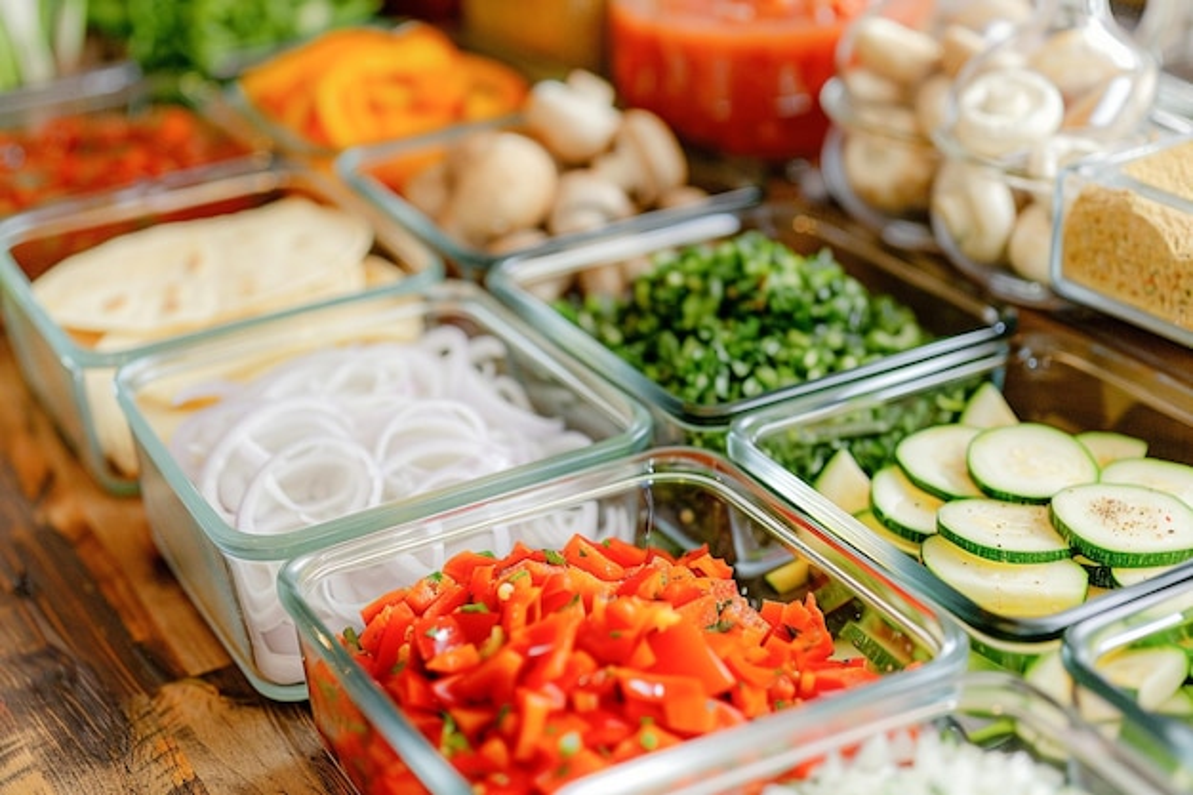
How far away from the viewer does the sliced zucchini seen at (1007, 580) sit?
66.4cm
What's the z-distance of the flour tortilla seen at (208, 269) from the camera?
88.3cm
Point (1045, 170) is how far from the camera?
79.4cm
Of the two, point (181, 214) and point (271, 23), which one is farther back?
point (271, 23)
